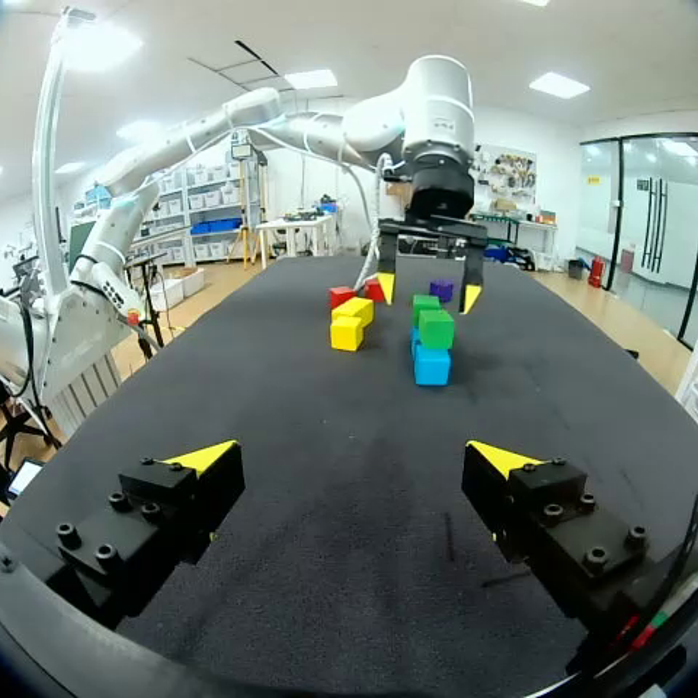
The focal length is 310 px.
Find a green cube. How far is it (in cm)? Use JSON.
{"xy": [436, 326], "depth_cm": 28.9}
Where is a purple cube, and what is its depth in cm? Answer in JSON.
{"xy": [439, 287], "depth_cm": 50.5}
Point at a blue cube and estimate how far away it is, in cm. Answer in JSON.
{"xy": [431, 362], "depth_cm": 28.5}
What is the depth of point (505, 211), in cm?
402.9
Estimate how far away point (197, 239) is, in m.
4.254
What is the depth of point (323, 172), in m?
3.955
